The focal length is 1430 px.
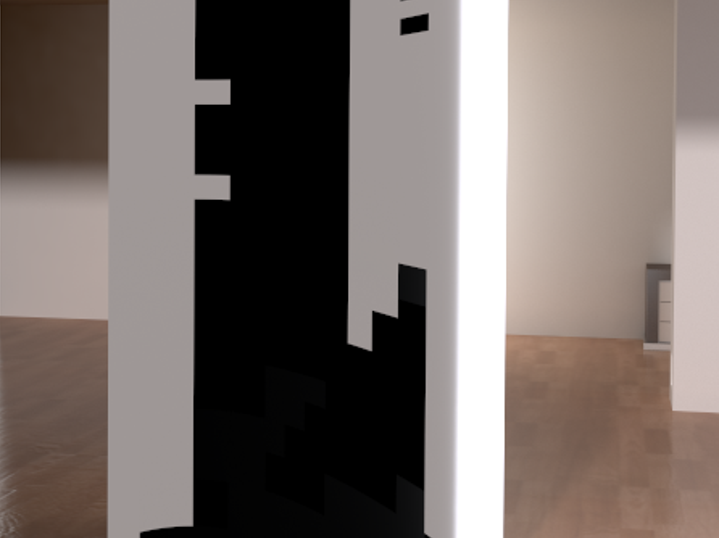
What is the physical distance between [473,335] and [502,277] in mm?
236

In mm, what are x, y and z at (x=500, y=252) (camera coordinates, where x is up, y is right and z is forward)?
(63, 512, 5233)

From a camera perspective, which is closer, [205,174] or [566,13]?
[205,174]

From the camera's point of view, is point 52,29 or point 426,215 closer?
point 426,215

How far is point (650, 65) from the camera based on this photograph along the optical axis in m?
11.3

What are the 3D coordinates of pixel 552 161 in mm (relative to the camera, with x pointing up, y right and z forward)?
(859, 1537, 11460)

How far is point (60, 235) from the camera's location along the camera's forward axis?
1224 cm

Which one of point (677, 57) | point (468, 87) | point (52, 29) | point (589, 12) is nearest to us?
point (468, 87)

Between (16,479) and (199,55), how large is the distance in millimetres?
2457

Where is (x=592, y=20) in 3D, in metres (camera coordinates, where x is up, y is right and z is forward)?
(1.97, 1.85, 11.30)

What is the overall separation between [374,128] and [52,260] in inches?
297

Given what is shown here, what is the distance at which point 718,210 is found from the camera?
331 inches

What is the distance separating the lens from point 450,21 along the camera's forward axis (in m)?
5.15

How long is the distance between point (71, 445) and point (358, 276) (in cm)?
273

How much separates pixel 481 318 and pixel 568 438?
270 centimetres

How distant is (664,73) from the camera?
1125 centimetres

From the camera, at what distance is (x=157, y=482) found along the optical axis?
217 inches

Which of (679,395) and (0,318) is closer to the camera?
(679,395)

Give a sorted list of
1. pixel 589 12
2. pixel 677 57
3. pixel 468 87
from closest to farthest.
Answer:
pixel 468 87, pixel 677 57, pixel 589 12

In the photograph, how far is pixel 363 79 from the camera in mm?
5227

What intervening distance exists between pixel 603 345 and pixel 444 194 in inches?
243

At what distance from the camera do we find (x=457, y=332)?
526 cm

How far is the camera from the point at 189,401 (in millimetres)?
5459
